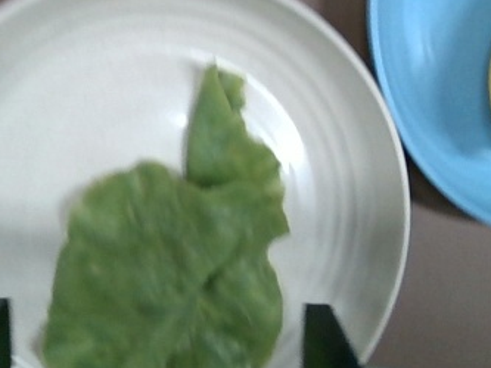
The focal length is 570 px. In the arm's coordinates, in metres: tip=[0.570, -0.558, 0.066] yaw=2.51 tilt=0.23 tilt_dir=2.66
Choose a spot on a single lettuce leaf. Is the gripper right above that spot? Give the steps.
Single lettuce leaf: at (167, 308)
Spot straight below the gripper: (134, 276)
Gap right in the picture ≈ 0.011 m
Gap up in the picture ≈ -0.014 m
Picture right, in the arm's axes = (cos(yaw), sin(yaw)) = (cos(2.51), sin(2.51)) = (-0.807, 0.590)
Picture up, in the arm's axes = (-sin(yaw), cos(yaw)) = (-0.590, -0.807)
Move = gap right · picture right + gap up · picture up = 0.011 · (-0.807, 0.590) + (-0.014) · (-0.590, -0.807) = (-0.001, 0.018) m
New position = tip + move = (0.570, -0.558) + (-0.001, 0.018) = (0.569, -0.540) m
Length of the move = √((-0.001)² + 0.018²) = 0.018 m
Lined up (within 0.02 m)? 0.018 < 0.02, so yes
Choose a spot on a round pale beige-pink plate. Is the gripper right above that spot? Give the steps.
Round pale beige-pink plate: at (12, 115)
Spot straight below the gripper: (134, 276)
Gap right in the picture ≈ -0.042 m
Gap up in the picture ≈ 0.063 m
Picture right, in the arm's axes = (cos(yaw), sin(yaw)) = (cos(2.51), sin(2.51)) = (-0.807, 0.590)
Picture up, in the arm's axes = (-sin(yaw), cos(yaw)) = (-0.590, -0.807)
Move = gap right · picture right + gap up · picture up = -0.042 · (-0.807, 0.590) + 0.063 · (-0.590, -0.807) = (-0.003, -0.076) m
New position = tip + move = (0.570, -0.558) + (-0.003, -0.076) = (0.567, -0.634) m
Length of the move = √((-0.003)² + (-0.076)²) = 0.076 m
Lined up (within 0.02 m)? 0.076 ≥ 0.02, so no
